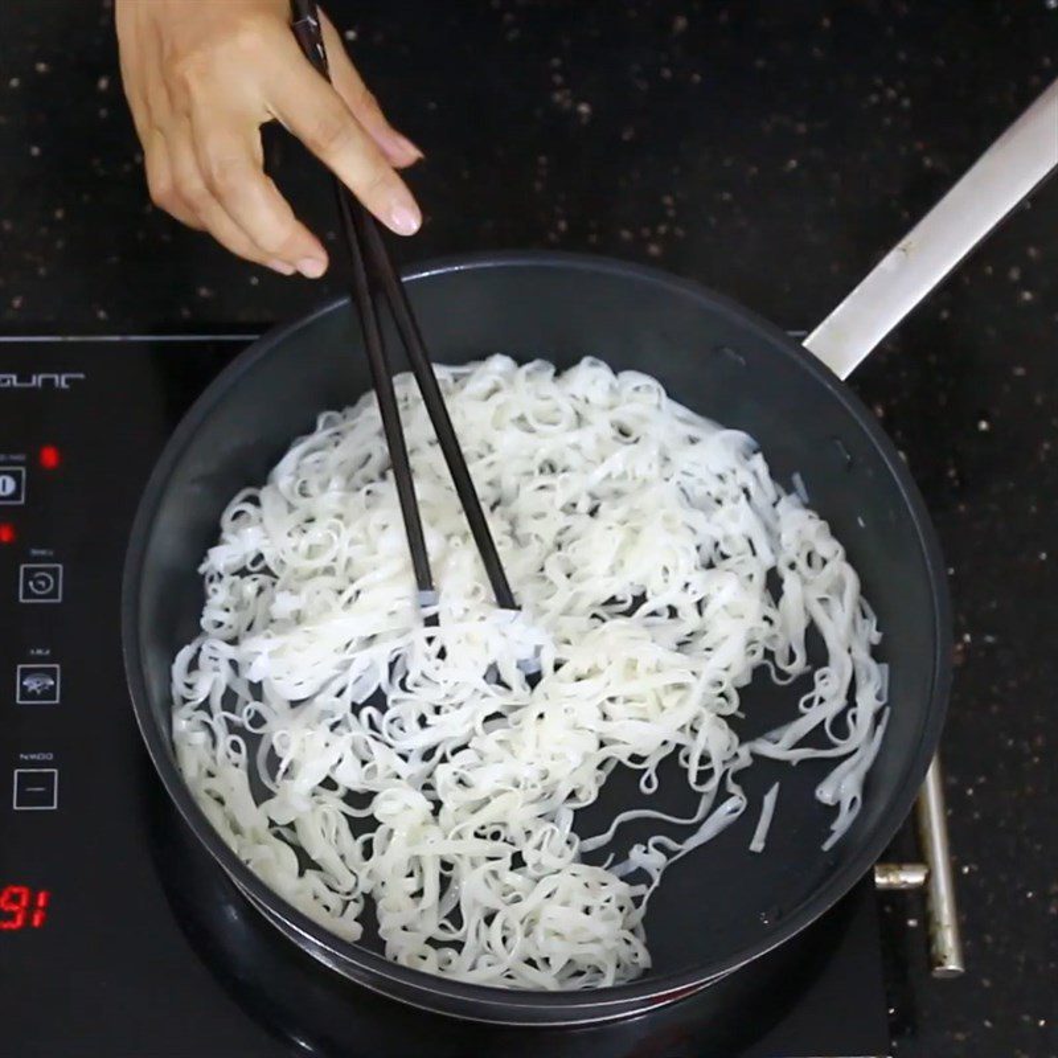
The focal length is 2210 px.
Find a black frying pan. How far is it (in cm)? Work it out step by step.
Pixel: (712, 385)
Edges: (209, 392), (936, 742)
Apparent span = √((936 − 209)² + (742 − 392)²) = 807 px
True span ≈ 29.3 cm
Distance from the camera = focal length × true span ÷ apparent span = 2210 × 29.3 ÷ 807 = 80.2 cm
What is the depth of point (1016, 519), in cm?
84.8
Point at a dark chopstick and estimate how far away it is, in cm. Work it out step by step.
Pixel: (438, 410)
Edges: (363, 212), (509, 609)
Apparent span = √((509 − 363)² + (609 − 212)²) = 423 px
True span ≈ 14.4 cm
Distance from the camera = focal length × true span ÷ apparent span = 2210 × 14.4 ÷ 423 = 75.2 cm
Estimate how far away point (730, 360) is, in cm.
82.7
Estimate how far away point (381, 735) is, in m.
0.792
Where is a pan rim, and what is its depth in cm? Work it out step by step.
Pixel: (538, 997)
Edges: (122, 627), (942, 713)
Apparent span = √((942 − 122)² + (713 − 627)²) = 824 px
True span ≈ 26.4 cm
Distance from the camera = focal length × true span ÷ apparent span = 2210 × 26.4 ÷ 824 = 70.8 cm
